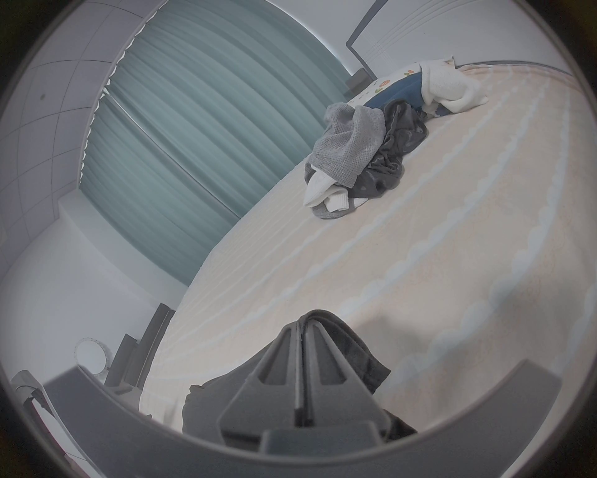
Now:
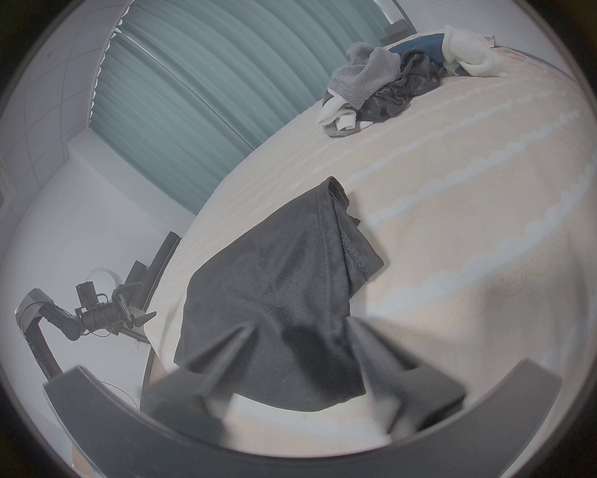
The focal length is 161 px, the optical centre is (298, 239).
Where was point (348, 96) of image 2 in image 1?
[338, 175]
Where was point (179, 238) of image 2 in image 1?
[170, 311]
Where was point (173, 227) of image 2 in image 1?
[163, 299]
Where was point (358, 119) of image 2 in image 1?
[351, 197]
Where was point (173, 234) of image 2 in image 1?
[164, 306]
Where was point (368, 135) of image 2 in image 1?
[368, 219]
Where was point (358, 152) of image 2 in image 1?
[362, 246]
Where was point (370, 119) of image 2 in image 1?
[364, 196]
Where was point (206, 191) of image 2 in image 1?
[196, 261]
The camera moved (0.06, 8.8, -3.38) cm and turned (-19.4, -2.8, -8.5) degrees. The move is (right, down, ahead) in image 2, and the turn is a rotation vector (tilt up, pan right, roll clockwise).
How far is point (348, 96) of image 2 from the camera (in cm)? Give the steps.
Match in image 1: (338, 175)
Lens distortion: too large to triangulate
Depth ≈ 20.0 cm
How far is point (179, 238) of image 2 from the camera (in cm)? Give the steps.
Match in image 1: (170, 311)
Lens distortion: too large to triangulate
Depth ≈ 209.4 cm
